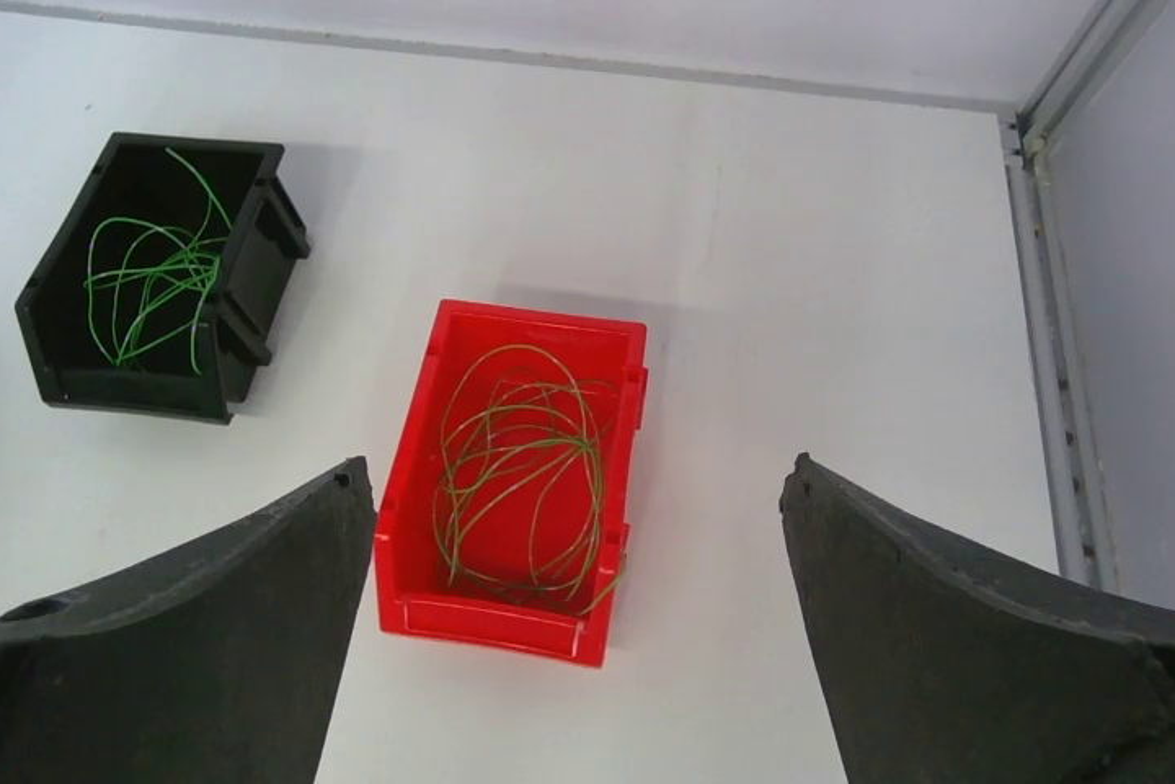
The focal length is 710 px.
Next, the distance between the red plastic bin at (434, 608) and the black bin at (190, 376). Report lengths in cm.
Approx. 20.6 centimetres.
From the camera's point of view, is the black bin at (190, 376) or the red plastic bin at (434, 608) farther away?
The black bin.
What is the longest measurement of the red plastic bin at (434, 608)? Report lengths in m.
Approx. 0.179 metres.
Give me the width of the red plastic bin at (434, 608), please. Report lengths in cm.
Approx. 11.8 centimetres.
